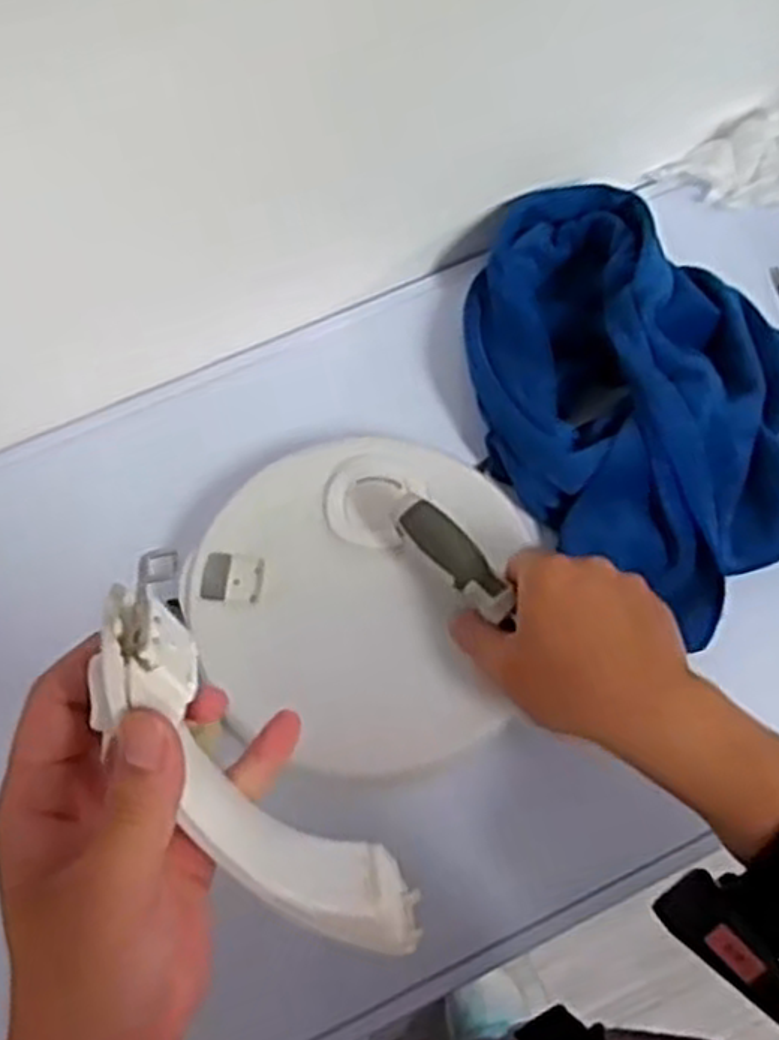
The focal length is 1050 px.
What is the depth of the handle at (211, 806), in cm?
36.8
